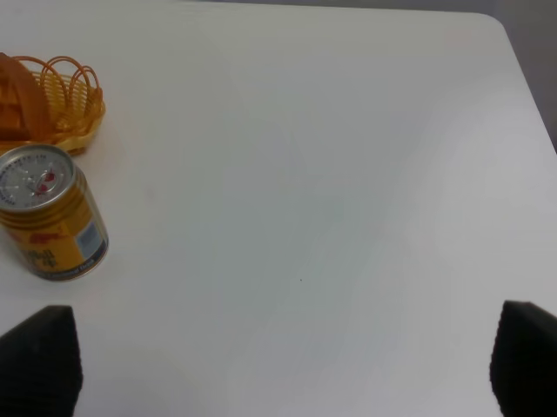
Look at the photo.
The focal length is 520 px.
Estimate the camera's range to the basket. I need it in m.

0.495

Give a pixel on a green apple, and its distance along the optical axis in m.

not in this picture

